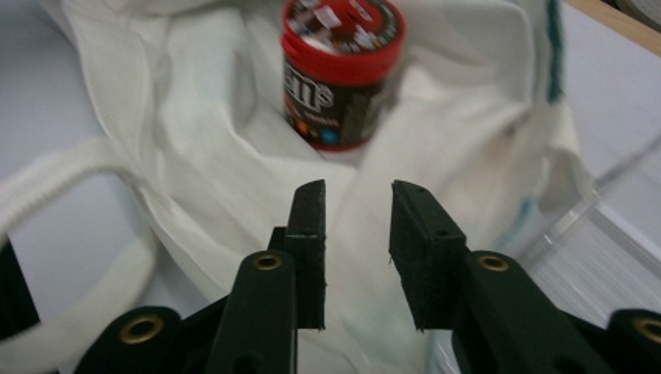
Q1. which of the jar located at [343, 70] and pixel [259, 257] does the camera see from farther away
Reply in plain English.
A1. Of the jar located at [343, 70] and pixel [259, 257], the one farther from the camera is the jar located at [343, 70].

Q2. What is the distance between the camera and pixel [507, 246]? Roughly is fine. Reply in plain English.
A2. The distance from the camera to pixel [507, 246] is 19 centimeters.

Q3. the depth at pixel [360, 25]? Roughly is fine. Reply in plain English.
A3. Pixel [360, 25] is at a depth of 17 centimeters.

